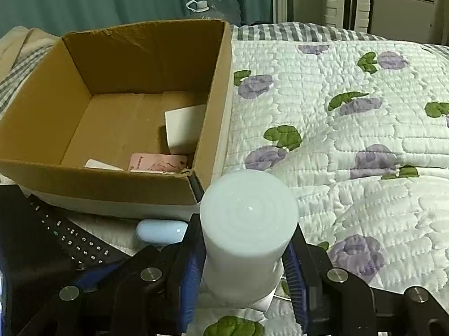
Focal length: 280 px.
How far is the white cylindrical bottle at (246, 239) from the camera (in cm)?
8.9
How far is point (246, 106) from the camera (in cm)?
32.9
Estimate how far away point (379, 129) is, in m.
0.236
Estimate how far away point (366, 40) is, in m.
0.372
